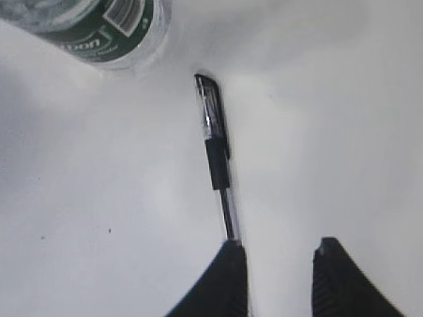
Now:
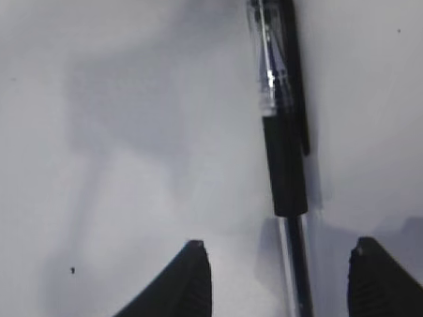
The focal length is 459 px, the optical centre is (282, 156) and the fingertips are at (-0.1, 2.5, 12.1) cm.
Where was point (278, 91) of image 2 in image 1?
[211, 126]
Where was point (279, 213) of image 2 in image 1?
[215, 188]
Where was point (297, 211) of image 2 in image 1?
[224, 186]
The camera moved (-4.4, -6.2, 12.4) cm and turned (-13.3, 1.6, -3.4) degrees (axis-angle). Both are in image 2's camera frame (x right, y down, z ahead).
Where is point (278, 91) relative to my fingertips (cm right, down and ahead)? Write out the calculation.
In image 1: (211, 126)
Lens distortion: small
Corrected for the turn = (211, 126) rotated by (13.3, -1.6, 3.4) degrees = (200, 10)
Parallax in y = 10 - 91 = -81 px
Pixels from centre = 10 - 156 = -146 px
Depth = (focal length * move down - pixels from centre * move ahead) / parallax = (459 * (-6.2) - (-146) * 12.4) / (-81) = (-2845.8 - (-1810.4)) / (-81) = -1035.4 / (-81) = 12.8 cm
Right of the camera = (x - centre x) * depth / focal length = (278 - 282) * 12.8 / 459 = -0.1 cm
Down from the camera = (y - centre y) * depth / focal length = (91 - 156) * 12.8 / 459 = -1.8 cm
From the fingertips = (right, down, depth) - fingertips = (-0.1, -1.8, 12.8) - (-0.1, 2.5, 12.1) = (0.0, -4.3, 0.7) cm
Between the fingers? no
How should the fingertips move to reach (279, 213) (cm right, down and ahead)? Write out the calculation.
In image 1: (215, 188)
Lens distortion: small
Corrected for the turn = (215, 188) rotated by (13.3, -1.6, 3.4) degrees = (202, 76)
Parallax in y = 76 - 213 = -137 px
Pixels from centre = 76 - 156 = -80 px
Depth = (focal length * move down - pixels from centre * move ahead) / parallax = (459 * (-6.2) - (-80) * 12.4) / (-137) = (-2845.8 - (-992)) / (-137) = -1853.8 / (-137) = 13.5 cm
Right of the camera = (x - centre x) * depth / focal length = (279 - 282) * 13.5 / 459 = -0.1 cm
Down from the camera = (y - centre y) * depth / focal length = (213 - 156) * 13.5 / 459 = 1.7 cm
From the fingertips = (right, down, depth) - fingertips = (-0.1, 1.7, 13.5) - (-0.1, 2.5, 12.1) = (0.0, -0.8, 1.4) cm
Between the fingers? no
